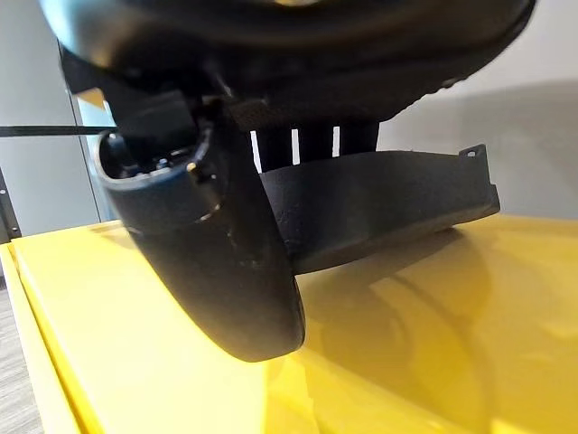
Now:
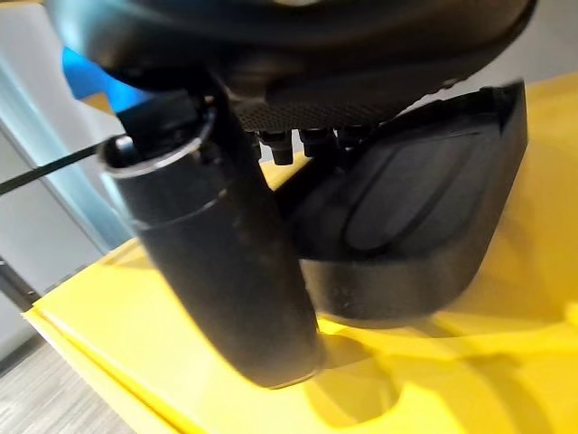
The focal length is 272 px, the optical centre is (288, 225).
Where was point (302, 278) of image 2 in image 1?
on the gripper
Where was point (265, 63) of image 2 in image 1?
on the gripper
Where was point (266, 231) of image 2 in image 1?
on the gripper
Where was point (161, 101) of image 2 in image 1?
on the gripper
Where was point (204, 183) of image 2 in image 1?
on the gripper
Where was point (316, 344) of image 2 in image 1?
moved
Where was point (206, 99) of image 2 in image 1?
on the gripper
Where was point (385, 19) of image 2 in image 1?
on the gripper
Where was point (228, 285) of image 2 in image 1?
on the gripper
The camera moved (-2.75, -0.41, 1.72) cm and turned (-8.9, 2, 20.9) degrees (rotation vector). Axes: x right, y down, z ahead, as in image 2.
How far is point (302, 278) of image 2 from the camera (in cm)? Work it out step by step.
Match in image 1: it moves with the camera, so can't triangulate
Depth ≈ 7.7 cm
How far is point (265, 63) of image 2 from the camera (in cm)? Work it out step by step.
Match in image 1: it moves with the camera, so can't triangulate
Depth ≈ 5.1 cm
